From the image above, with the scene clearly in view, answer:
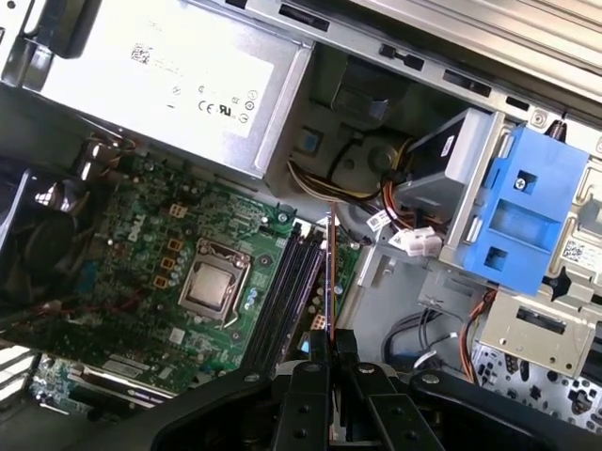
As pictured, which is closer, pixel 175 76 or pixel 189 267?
pixel 175 76

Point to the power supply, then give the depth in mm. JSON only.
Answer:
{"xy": [161, 80], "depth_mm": 200}

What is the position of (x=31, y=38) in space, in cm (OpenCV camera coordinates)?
(-13.7, -9.7, 18.6)

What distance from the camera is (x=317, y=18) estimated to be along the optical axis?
7.55 inches

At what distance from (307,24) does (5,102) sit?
16.4 cm

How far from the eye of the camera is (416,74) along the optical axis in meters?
0.195

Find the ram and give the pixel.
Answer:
(330, 269)

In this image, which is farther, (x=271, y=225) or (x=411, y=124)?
(x=271, y=225)

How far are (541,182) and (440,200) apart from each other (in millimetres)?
80

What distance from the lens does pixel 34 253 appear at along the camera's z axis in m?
0.233

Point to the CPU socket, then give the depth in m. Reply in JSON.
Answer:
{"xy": [209, 286], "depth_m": 0.340}

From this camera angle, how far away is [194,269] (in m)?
0.338

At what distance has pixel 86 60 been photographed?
0.651ft

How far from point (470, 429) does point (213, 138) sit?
6.81 inches

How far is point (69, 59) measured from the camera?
19.8cm

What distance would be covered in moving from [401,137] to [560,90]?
0.542 ft

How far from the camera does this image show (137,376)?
0.279 m

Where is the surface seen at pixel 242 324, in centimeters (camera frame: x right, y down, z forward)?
(-5.5, 8.9, 34.7)

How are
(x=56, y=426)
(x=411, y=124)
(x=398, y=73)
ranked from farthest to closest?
1. (x=56, y=426)
2. (x=411, y=124)
3. (x=398, y=73)

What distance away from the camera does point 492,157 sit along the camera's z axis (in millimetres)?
202
